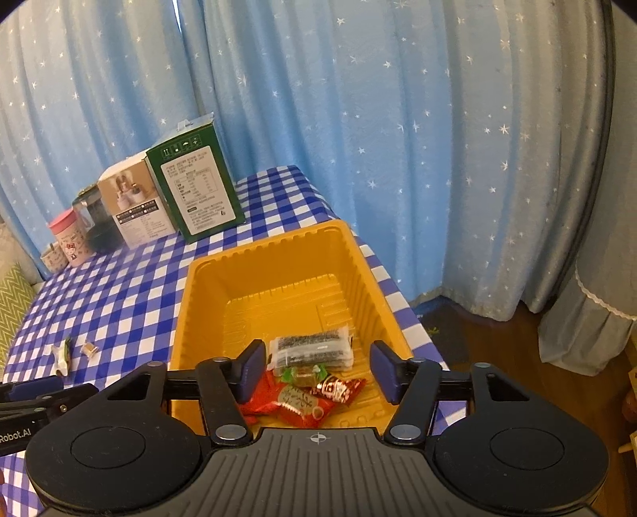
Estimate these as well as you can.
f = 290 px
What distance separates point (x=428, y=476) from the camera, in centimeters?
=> 4.3 cm
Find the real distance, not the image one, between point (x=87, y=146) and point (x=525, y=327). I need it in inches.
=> 71.2 in
